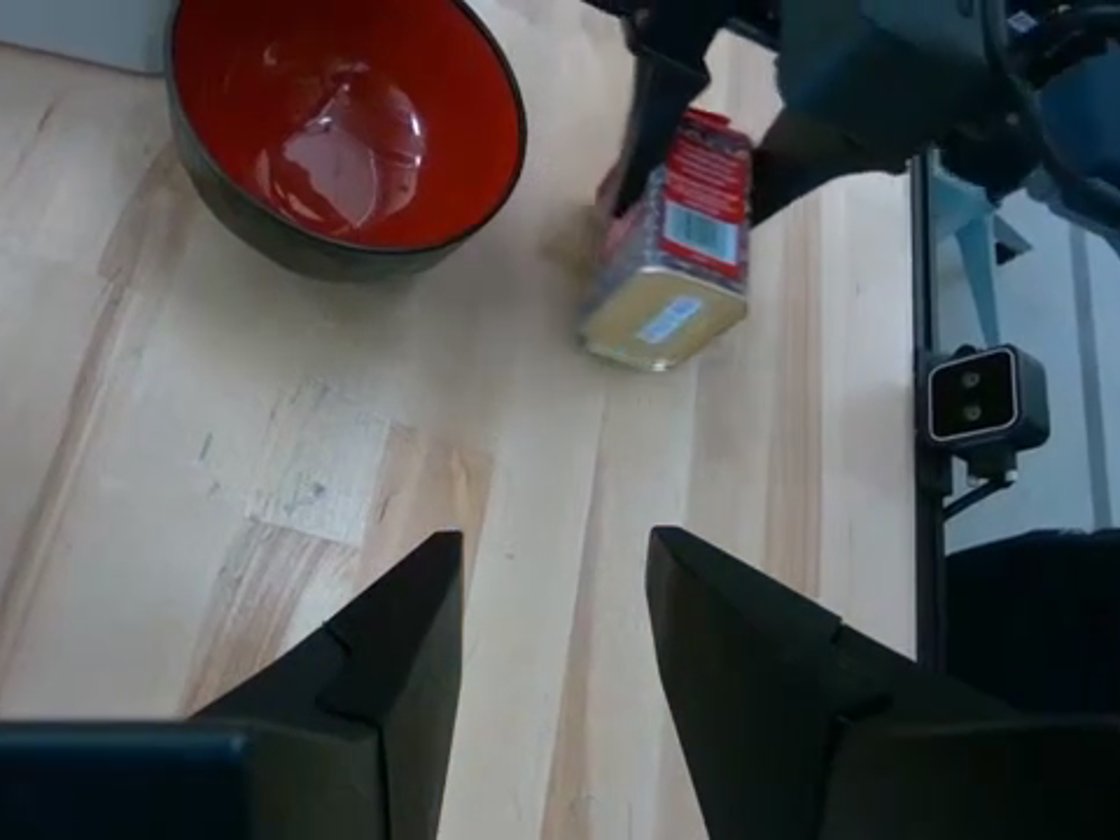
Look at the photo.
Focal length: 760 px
Is the tin at (675, 234) narrow enough for fingers limited to a 3 cm opening? No.
Relative to the bowl at (348, 117), which way is the tin at (675, 234) in the photo: right or left? Right.
